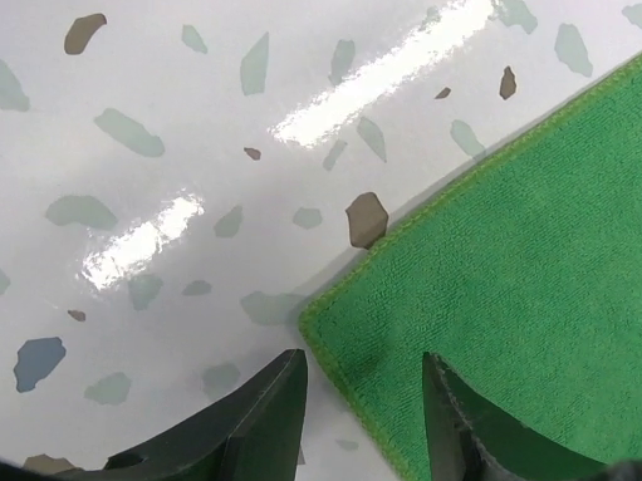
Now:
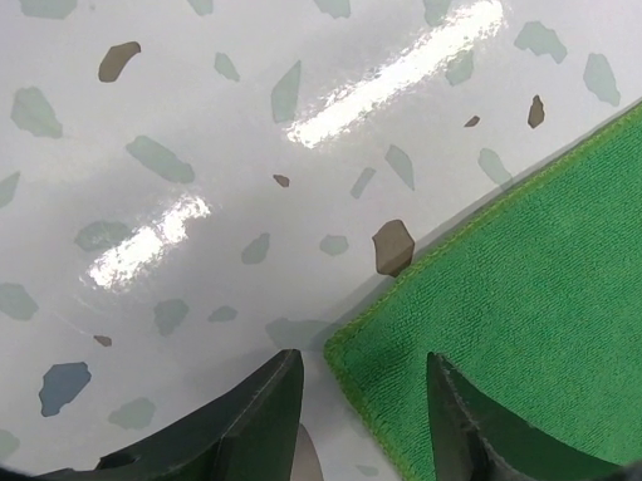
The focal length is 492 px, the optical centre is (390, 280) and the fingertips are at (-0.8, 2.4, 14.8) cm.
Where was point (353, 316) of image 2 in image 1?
[327, 288]
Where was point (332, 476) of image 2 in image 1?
[311, 451]
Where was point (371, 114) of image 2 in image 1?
[341, 87]
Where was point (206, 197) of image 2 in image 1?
[176, 171]
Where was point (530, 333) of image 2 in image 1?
[507, 305]
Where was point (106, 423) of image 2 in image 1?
[82, 399]
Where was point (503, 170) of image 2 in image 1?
[475, 141]
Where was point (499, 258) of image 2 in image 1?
[473, 229]
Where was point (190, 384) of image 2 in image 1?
[166, 358]
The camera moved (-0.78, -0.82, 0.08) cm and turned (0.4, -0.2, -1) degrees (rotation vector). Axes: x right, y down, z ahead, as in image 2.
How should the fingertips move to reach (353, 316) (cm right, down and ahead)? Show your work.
In image 1: (327, 288)
Lens distortion: small
Without the rotation = (327, 288) rotated by (-0.4, 0.2, 1) degrees = (329, 290)
Shift in y = 290 - 316 = -26 px
Pixels from centre = 290 - 280 = 10 px
Depth = (focal length * move down - pixels from centre * move ahead) / shift = (492 * (-0.82) - 10 * 0.08) / (-26) = (-403.44 - 0.8) / (-26) = -404.24 / (-26) = 15.5 cm
Right of the camera = (x - centre x) * depth / focal length = (353 - 390) * 15.5 / 492 = -1.2 cm
Down from the camera = (y - centre y) * depth / focal length = (316 - 280) * 15.5 / 492 = 1.1 cm
Offset = (right, down, depth) - fingertips = (-1.2, 1.1, 15.5) - (-0.8, 2.4, 14.8) = (-0.4, -1.3, 0.7) cm
Between the fingers? maybe
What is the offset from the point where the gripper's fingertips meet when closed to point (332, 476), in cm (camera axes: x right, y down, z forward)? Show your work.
In image 1: (311, 451)
Lens distortion: small
Without the rotation = (311, 451) rotated by (-0.4, 0.2, 1) degrees = (310, 453)
Shift in y = 453 - 476 = -23 px
Pixels from centre = 453 - 280 = 173 px
Depth = (focal length * move down - pixels from centre * move ahead) / shift = (492 * (-0.82) - 173 * 0.08) / (-23) = (-403.44 - 13.84) / (-23) = -417.28 / (-23) = 18.1 cm
Right of the camera = (x - centre x) * depth / focal length = (332 - 390) * 18.1 / 492 = -2.1 cm
Down from the camera = (y - centre y) * depth / focal length = (476 - 280) * 18.1 / 492 = 7.2 cm
Offset = (right, down, depth) - fingertips = (-2.1, 7.2, 18.1) - (-0.8, 2.4, 14.8) = (-1.3, 4.8, 3.3) cm
Between the fingers? no
